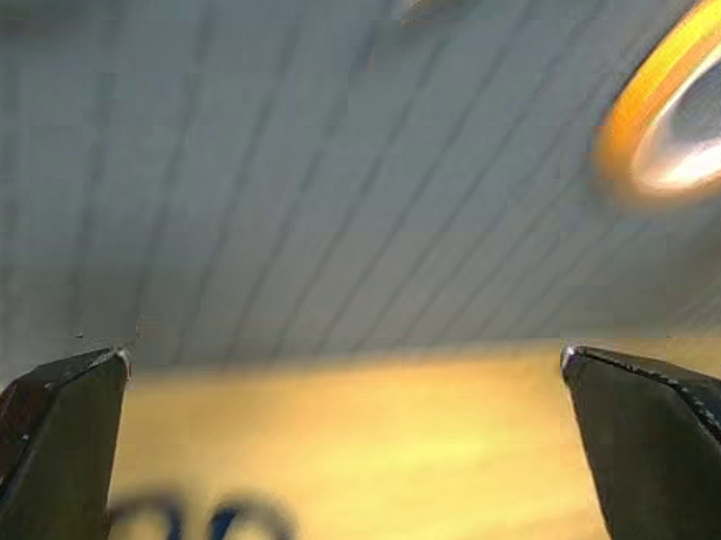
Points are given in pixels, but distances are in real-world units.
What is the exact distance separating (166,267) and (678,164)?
21.6 cm

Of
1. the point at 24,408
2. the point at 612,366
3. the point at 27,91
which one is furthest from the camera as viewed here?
the point at 27,91

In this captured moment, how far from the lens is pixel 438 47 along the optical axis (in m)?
0.200

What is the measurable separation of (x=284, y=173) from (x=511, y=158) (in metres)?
0.087

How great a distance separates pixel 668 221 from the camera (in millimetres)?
332

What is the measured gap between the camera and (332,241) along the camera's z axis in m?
0.262

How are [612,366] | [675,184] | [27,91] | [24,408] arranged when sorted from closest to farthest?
1. [24,408]
2. [612,366]
3. [27,91]
4. [675,184]

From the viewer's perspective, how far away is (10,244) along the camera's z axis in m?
0.209

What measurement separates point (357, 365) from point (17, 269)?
19.7cm

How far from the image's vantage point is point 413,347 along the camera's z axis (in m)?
0.366

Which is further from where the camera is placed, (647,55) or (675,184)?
(675,184)

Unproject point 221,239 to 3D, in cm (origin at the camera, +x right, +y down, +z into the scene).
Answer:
(-5.2, -1.1, 24.3)

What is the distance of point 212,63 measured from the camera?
0.585 ft

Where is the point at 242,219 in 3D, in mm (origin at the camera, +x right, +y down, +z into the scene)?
(-43, -18, 237)

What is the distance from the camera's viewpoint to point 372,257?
27.9 cm

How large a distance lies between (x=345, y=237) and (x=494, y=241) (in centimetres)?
7.4

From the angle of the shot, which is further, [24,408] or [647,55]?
[647,55]

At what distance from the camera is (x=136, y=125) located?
188 mm

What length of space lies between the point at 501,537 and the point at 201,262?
8.35 inches

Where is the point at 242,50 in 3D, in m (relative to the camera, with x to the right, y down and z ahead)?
(-0.032, -0.059, 0.178)

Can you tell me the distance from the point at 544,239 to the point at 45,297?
21.6cm

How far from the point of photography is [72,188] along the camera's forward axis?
0.199 meters

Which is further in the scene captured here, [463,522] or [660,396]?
[463,522]
